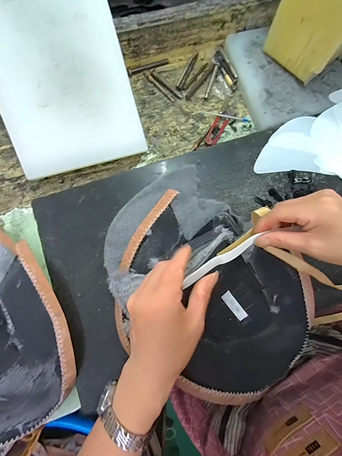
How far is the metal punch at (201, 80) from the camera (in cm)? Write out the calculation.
Endpoints: (214, 65), (185, 98)
True size ≈ 8.7 cm
Apparent size = √((214 − 185)² + (98 − 65)²) = 44 px
Focal length ≈ 210 px
Depth = focal length × true size ÷ apparent size = 210 × 8.7 ÷ 44 = 41.5 cm
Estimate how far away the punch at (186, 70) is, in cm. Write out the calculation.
Endpoints: (197, 53), (177, 90)
True size ≈ 8.3 cm
Apparent size = √((197 − 177)² + (90 − 53)²) = 42 px
Depth = focal length × true size ÷ apparent size = 210 × 8.3 ÷ 42 = 41.5 cm
